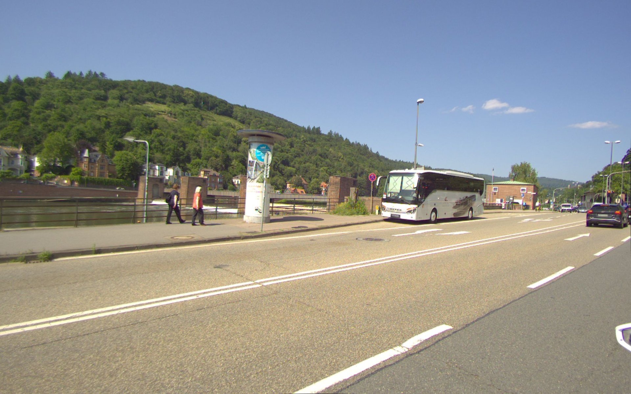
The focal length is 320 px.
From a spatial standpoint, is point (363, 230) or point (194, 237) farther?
point (363, 230)

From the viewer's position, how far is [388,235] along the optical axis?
13293 millimetres

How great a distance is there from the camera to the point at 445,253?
9178 millimetres

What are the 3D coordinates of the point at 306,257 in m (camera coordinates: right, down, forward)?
(-0.28, 1.41, 8.19)

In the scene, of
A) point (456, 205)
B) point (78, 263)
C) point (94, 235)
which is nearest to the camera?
point (78, 263)

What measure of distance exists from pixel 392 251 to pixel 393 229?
22.0 feet

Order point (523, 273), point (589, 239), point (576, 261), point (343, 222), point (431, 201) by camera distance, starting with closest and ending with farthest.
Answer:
point (523, 273)
point (576, 261)
point (589, 239)
point (343, 222)
point (431, 201)

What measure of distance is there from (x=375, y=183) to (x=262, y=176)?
398 inches

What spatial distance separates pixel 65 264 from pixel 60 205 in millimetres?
5917

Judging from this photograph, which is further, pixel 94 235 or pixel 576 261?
pixel 94 235

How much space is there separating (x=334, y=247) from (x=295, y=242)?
1.67 metres

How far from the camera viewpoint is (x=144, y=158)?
14.5 meters

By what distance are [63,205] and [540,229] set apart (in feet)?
70.4

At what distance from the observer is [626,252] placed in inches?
394

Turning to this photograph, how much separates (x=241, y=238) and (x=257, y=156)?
16.8ft

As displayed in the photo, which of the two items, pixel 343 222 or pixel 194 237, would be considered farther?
pixel 343 222

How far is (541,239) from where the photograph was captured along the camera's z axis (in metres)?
12.6

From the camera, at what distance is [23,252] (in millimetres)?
7733

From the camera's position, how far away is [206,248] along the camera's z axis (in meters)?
9.49

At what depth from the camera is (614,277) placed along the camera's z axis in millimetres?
6715

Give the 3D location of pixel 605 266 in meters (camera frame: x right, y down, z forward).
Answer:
(6.96, 1.56, 7.82)

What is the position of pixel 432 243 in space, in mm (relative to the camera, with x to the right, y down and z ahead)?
(4048, 1476, 11379)

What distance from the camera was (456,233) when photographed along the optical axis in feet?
47.1
